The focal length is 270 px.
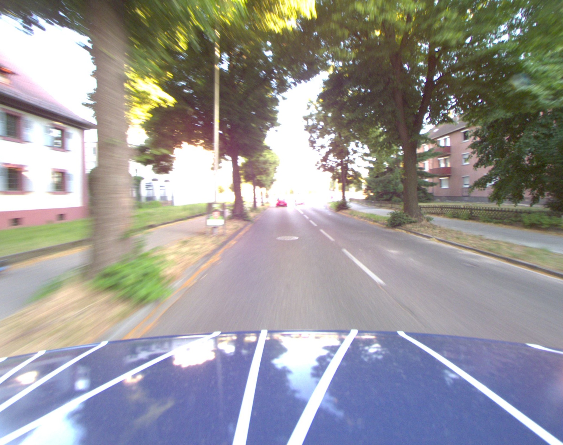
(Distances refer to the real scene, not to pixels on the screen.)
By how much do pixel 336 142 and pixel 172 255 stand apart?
17827mm

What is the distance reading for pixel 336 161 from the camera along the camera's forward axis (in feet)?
81.1

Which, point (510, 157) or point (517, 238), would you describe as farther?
point (510, 157)

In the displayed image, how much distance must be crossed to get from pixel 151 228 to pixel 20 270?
6408 mm

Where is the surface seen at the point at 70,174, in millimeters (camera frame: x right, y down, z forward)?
(-15063, -3357, 17664)

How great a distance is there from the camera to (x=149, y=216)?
59.9 ft

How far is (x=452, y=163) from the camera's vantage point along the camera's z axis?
35.7 meters

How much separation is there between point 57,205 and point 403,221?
21.0 meters

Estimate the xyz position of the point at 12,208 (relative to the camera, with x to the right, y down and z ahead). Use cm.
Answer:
(-1508, -75, 1388)

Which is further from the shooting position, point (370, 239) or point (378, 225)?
point (378, 225)

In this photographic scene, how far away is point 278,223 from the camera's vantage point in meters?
15.6

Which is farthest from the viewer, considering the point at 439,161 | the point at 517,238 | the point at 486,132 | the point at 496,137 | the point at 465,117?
the point at 439,161

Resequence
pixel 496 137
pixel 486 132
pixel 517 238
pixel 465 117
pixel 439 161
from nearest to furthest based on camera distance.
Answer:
pixel 517 238, pixel 465 117, pixel 486 132, pixel 496 137, pixel 439 161

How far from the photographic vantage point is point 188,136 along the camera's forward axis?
41.3 ft

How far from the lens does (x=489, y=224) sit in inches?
504

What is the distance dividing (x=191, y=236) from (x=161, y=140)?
5.31 metres

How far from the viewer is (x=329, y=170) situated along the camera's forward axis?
25257 mm

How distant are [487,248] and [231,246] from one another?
7.62 meters

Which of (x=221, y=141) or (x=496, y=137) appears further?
(x=496, y=137)

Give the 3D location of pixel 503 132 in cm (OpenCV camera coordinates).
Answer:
(1243, -511, 1546)

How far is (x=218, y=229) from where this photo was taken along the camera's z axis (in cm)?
1206

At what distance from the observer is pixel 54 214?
16619 millimetres

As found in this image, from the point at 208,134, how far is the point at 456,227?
1260 centimetres
